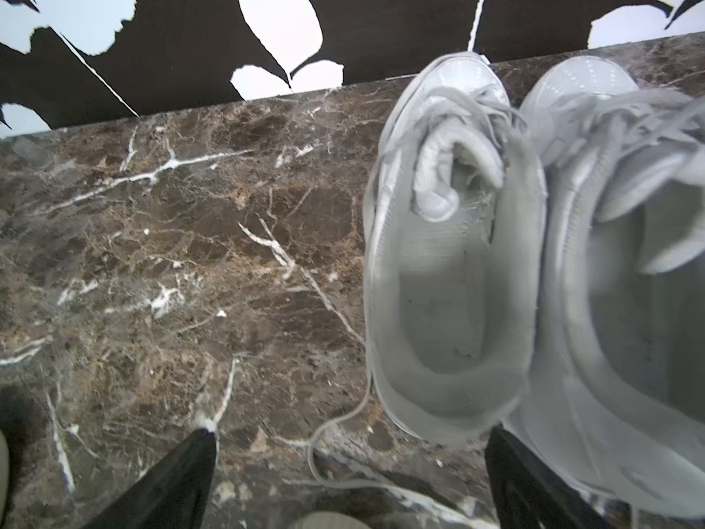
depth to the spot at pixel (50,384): 254mm
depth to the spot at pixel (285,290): 251mm
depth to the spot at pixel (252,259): 270mm
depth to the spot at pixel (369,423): 199mm
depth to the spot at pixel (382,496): 182mm
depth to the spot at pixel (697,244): 116mm
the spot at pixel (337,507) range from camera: 183mm
